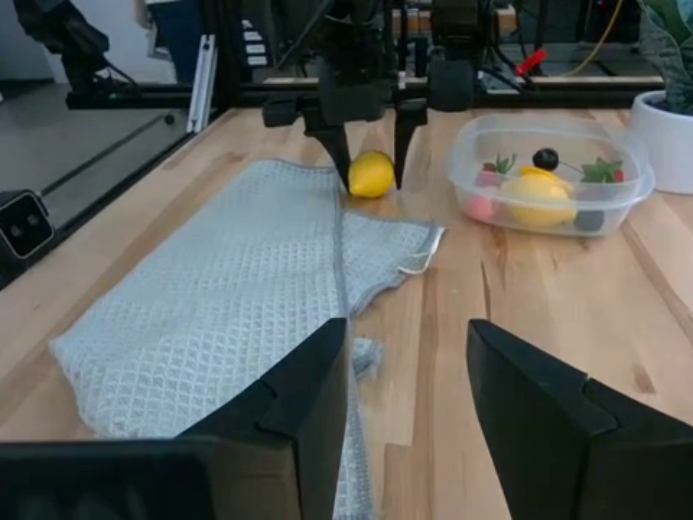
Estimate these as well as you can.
Question: Could you check which is nearer to the camera, the tupperware at (x=549, y=176) or the spot at (x=637, y=81)?
Answer: tupperware at (x=549, y=176)

Question: closer one? the spot at (x=363, y=166) / the spot at (x=31, y=431)
Answer: spot at (x=31, y=431)

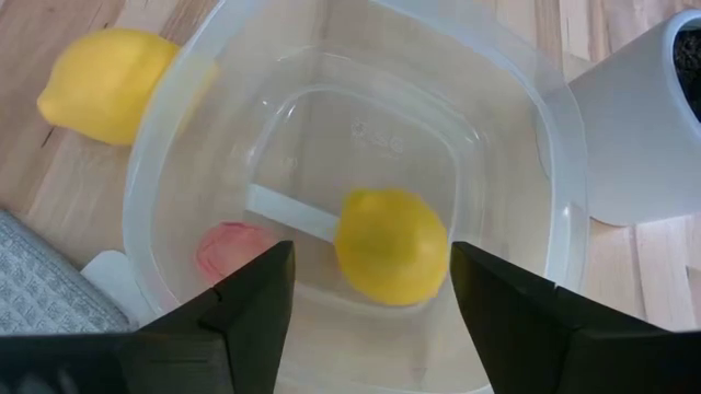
Question: Could you check which is nearer to the camera, the spot at (x=393, y=183) or the spot at (x=370, y=277)?
Answer: spot at (x=370, y=277)

Question: closer one? the spot at (x=116, y=64) / the spot at (x=190, y=279)
Answer: spot at (x=116, y=64)

